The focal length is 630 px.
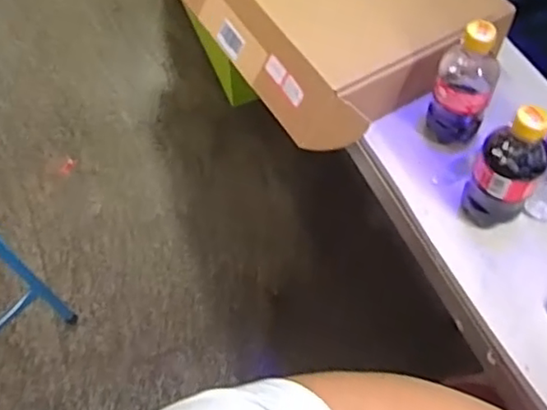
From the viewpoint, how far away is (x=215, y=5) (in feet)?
2.58

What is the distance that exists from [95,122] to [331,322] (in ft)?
2.67

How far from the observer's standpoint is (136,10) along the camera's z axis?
189.4 centimetres

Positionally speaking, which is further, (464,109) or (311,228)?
(311,228)

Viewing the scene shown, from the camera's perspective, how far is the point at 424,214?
0.70 m

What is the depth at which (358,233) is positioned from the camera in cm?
141.4

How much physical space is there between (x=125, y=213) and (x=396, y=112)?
94.1 centimetres

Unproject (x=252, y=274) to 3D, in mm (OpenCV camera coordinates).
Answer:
(-48, 154, 1436)

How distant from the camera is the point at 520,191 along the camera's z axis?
1.990ft

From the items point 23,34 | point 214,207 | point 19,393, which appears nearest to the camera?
point 19,393

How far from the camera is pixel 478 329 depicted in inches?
25.74

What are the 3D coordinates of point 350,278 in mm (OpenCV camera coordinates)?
(166, 157, 1397)

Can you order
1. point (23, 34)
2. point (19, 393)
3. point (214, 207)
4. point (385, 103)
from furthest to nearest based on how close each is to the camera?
1. point (23, 34)
2. point (214, 207)
3. point (19, 393)
4. point (385, 103)

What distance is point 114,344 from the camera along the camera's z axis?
139.0 centimetres

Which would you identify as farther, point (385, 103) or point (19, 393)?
point (19, 393)

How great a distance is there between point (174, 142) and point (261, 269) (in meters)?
0.40

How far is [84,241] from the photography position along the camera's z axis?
1.50m

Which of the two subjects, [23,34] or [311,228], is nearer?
[311,228]

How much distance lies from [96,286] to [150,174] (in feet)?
0.99

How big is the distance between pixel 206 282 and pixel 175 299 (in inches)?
3.03

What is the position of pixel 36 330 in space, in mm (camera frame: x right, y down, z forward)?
(-521, 273, 1403)

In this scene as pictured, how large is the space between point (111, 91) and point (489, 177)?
1.32 m

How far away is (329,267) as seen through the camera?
141.7 cm
